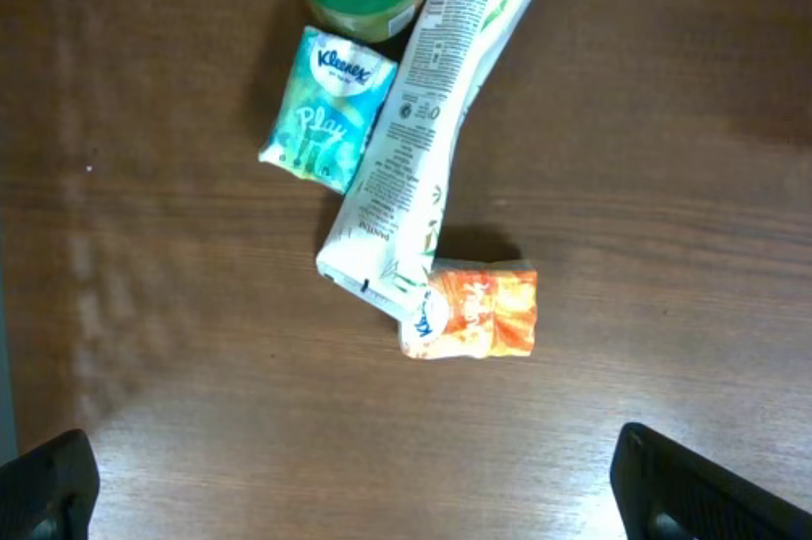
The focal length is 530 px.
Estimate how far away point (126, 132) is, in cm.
31.1
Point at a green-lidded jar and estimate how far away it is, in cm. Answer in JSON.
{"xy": [365, 7], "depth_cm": 22.3}
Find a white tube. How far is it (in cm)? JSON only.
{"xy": [376, 253], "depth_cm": 27.9}
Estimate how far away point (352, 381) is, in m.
0.331
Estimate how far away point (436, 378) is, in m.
0.327
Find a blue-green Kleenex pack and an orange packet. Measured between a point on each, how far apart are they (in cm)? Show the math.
Blue-green Kleenex pack: pixel (341, 78), depth ~ 26.7 cm
Orange packet: pixel (473, 321), depth ~ 29.3 cm
Difference in the image plane ~ 14.6 cm
Depth difference = 29.3 - 26.7 = 2.6 cm
Distance = sqrt(difference in the image plane**2 + depth difference**2) = sqrt(14.6**2 + 2.6**2) = 14.8 cm
